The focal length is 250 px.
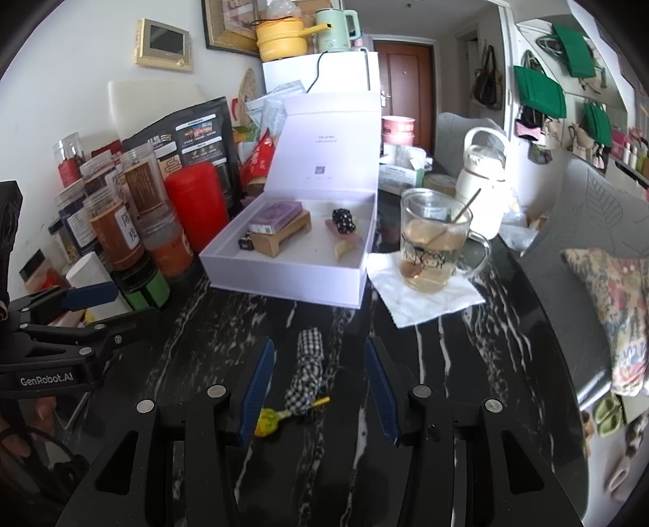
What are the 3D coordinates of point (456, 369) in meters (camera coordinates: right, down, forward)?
(0.144, 0.097, 0.219)

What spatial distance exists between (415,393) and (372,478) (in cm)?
15.4

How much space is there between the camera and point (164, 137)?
37.8 cm

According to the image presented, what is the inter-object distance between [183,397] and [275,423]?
11.6cm

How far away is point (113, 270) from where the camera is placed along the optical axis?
27.9cm

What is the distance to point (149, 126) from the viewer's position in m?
0.354

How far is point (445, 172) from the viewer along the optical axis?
0.714 m

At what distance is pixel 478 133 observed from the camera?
0.565 meters

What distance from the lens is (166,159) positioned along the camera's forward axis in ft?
1.311

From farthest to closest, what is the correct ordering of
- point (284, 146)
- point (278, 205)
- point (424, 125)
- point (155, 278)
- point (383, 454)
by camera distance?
point (424, 125) > point (284, 146) > point (278, 205) > point (155, 278) > point (383, 454)

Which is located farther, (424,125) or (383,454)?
(424,125)

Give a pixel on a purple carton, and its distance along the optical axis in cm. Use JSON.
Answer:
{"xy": [279, 213], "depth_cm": 38.7}

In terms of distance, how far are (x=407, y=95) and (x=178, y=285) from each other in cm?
405.5

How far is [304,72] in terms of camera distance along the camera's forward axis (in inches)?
31.95

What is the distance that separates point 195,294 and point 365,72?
42.58 inches

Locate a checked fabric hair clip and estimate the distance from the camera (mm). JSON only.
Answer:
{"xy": [308, 360], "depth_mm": 221}

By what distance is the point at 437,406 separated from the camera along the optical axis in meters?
0.063

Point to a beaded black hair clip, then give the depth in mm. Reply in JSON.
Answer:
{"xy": [343, 221], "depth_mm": 342}

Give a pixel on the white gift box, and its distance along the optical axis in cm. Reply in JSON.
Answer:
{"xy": [283, 275], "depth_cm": 30.0}

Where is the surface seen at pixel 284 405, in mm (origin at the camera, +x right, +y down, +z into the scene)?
(-33, 123, 214)

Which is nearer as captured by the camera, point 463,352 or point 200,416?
point 200,416

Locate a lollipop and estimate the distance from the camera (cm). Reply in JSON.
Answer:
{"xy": [270, 419], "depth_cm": 18.5}
